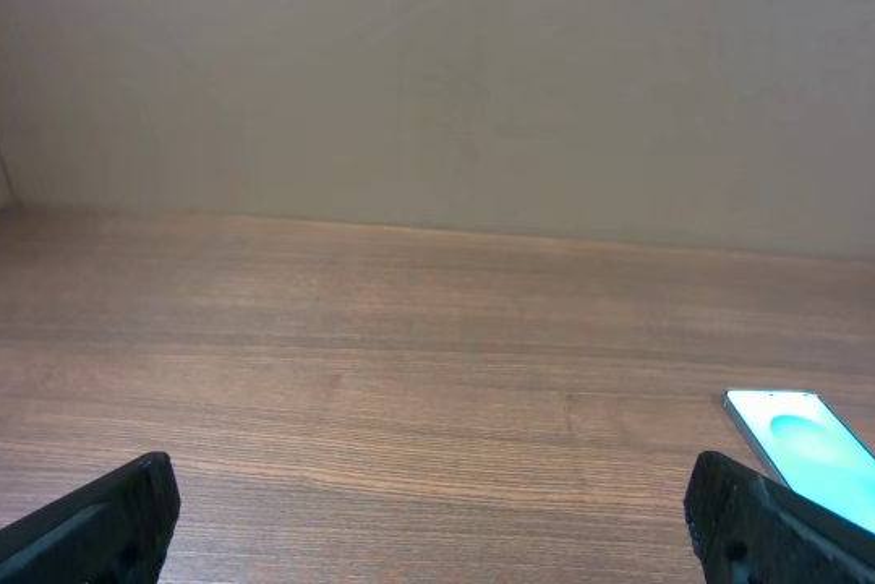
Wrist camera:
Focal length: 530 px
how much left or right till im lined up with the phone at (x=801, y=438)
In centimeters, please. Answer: 24.0 centimetres right
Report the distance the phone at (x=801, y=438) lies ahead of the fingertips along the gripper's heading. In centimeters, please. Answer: 19.5 centimetres
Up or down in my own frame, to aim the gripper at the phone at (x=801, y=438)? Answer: down
